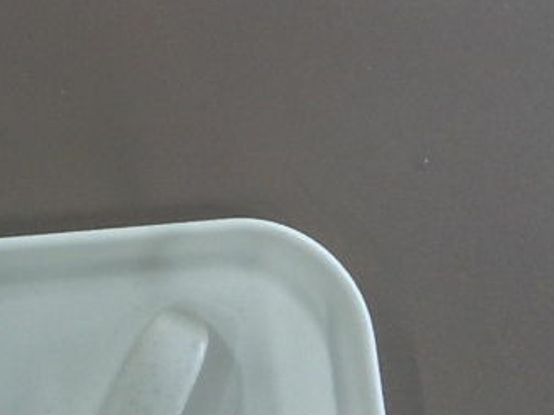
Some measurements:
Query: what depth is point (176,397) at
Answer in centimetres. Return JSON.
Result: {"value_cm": 20.4}
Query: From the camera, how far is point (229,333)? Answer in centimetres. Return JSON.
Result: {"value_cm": 21.0}
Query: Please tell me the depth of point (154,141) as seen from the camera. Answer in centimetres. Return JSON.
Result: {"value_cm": 21.7}
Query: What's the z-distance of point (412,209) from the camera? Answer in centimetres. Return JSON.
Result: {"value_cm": 22.5}
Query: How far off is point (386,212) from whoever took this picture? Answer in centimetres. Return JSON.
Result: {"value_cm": 22.4}
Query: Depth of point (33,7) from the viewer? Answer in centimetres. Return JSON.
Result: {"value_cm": 21.8}
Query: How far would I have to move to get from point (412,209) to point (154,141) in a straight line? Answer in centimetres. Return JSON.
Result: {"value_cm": 7.6}
